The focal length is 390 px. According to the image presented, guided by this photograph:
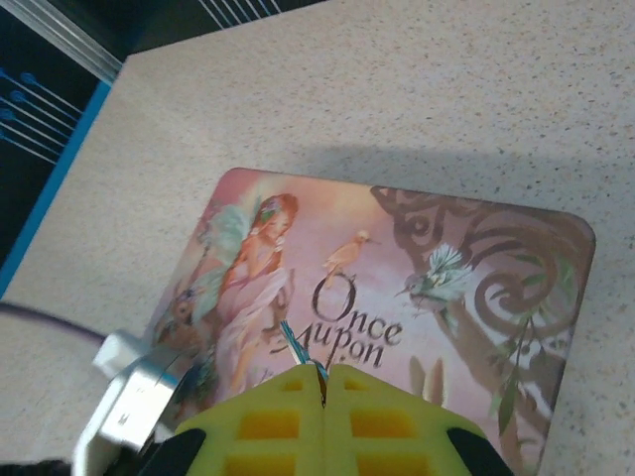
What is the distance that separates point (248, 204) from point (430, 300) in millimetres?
144

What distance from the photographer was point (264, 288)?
23.4cm

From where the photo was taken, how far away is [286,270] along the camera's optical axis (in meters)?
0.231

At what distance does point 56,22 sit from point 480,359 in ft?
2.747

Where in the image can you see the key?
(299,345)

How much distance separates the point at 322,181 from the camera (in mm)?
244

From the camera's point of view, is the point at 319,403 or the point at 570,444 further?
the point at 570,444

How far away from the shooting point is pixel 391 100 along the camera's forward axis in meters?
0.358

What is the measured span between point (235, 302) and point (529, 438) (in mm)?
167

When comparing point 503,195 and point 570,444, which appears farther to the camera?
point 503,195

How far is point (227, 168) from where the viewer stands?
440mm

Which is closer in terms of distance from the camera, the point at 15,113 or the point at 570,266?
the point at 570,266

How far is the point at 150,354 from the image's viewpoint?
206 millimetres

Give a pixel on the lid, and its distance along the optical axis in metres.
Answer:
(446, 288), 0.181 metres

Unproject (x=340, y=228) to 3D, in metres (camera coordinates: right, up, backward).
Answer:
(0.013, 0.008, -0.224)

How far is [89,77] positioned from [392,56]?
64.2 centimetres

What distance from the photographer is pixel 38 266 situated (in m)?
0.578

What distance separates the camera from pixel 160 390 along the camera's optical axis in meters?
0.189

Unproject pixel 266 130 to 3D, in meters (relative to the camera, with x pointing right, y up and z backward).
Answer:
(-0.058, 0.124, -0.432)
